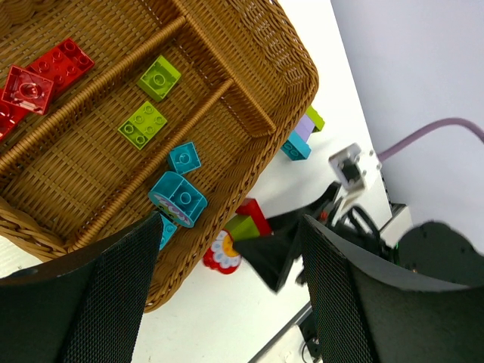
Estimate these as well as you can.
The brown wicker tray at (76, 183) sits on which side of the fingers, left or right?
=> Confirmed: left.
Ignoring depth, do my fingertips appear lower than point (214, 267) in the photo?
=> No.
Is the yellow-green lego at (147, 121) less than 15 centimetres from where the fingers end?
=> No.
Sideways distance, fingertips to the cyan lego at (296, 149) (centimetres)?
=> About 8.8 centimetres right, I think.
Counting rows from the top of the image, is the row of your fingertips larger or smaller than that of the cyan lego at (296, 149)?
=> The row number is larger for the fingertips.
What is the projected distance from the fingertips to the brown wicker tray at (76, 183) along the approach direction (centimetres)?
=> Looks like 11.0 centimetres.
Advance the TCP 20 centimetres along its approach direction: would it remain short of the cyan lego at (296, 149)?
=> Yes.
